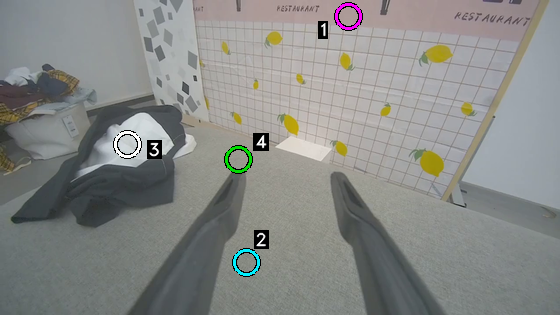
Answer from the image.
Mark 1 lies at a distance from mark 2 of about 829 mm.
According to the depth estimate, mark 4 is 447 mm from the camera.
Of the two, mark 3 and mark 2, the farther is mark 3.
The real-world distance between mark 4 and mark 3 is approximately 204 mm.
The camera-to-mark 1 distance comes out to 734 mm.
